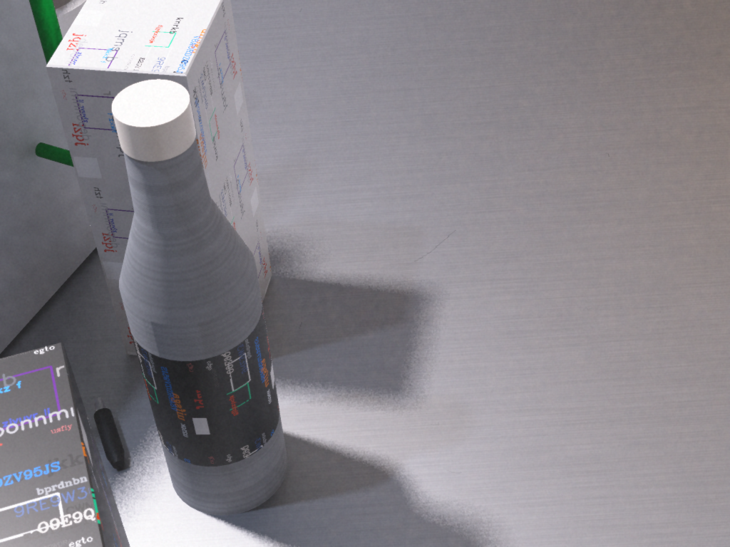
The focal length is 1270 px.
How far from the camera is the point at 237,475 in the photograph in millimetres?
609

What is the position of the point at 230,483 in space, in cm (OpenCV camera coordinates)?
(-6.5, 10.1, 61.2)

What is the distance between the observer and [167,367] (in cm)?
55.5

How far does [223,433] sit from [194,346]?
61 millimetres

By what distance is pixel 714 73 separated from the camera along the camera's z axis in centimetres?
86.6

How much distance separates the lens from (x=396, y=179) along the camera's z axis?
805 millimetres

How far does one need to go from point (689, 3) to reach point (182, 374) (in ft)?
1.789

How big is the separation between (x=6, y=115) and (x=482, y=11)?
0.403m

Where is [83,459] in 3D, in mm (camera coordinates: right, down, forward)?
(-101, 67, 456)

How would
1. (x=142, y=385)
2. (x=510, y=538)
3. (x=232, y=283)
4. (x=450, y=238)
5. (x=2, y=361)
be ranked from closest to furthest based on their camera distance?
(x=2, y=361), (x=232, y=283), (x=510, y=538), (x=142, y=385), (x=450, y=238)

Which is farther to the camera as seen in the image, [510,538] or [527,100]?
[527,100]

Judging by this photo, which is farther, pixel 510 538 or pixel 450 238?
pixel 450 238

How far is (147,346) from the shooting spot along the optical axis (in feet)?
1.811

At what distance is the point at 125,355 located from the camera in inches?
27.95

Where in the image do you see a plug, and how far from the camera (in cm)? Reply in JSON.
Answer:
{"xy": [108, 434], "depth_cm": 65.8}

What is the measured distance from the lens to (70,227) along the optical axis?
741 millimetres

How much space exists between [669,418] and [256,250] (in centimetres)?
24.0

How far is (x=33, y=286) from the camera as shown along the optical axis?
72.3cm
